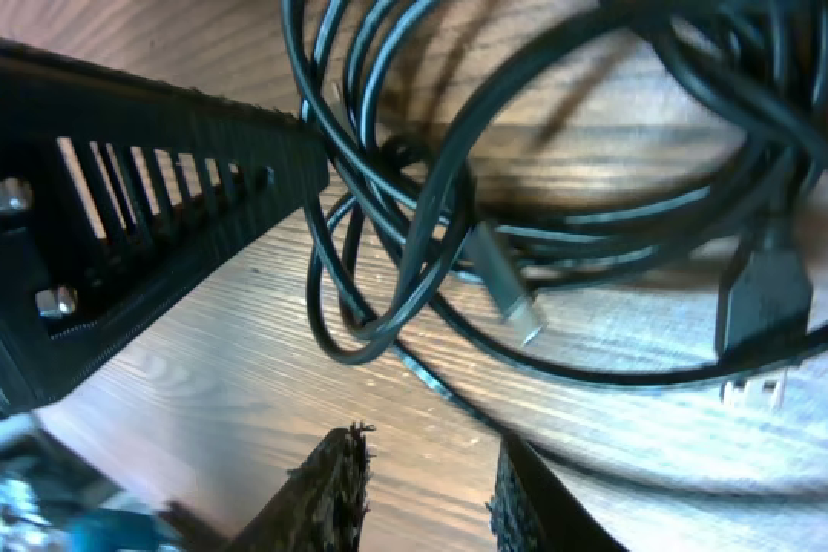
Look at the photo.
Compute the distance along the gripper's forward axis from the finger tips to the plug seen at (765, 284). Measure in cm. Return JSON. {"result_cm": 2.2}
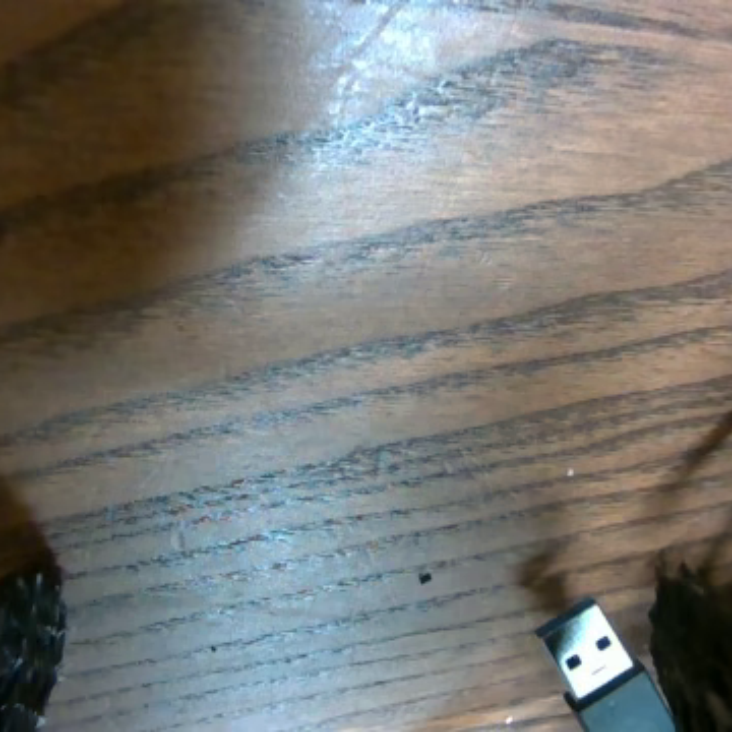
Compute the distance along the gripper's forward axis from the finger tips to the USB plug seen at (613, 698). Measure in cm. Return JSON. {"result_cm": 1.7}
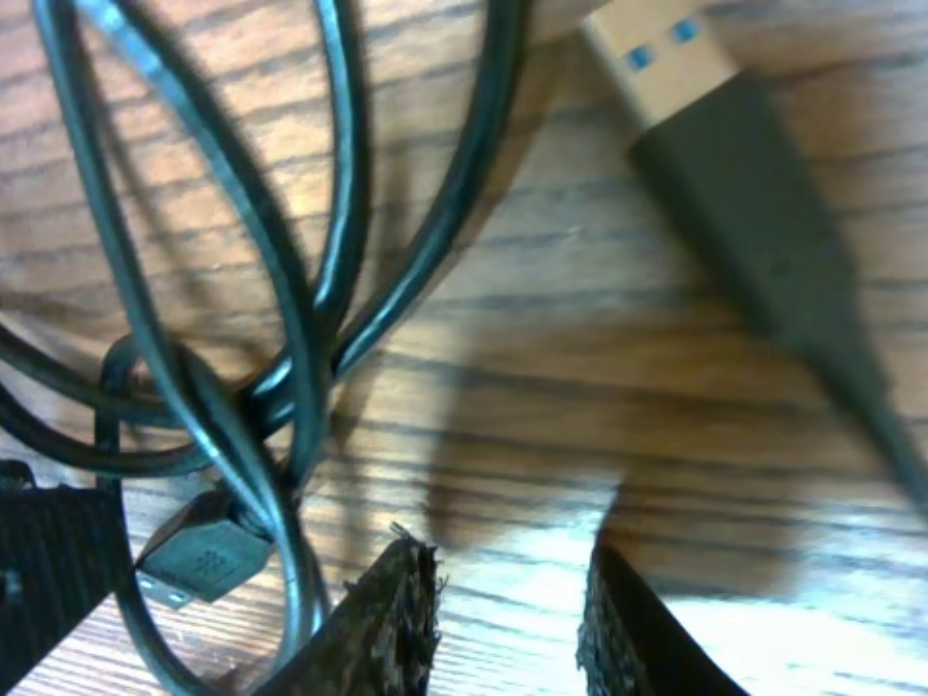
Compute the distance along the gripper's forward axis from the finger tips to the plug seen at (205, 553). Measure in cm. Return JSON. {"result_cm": 1.0}
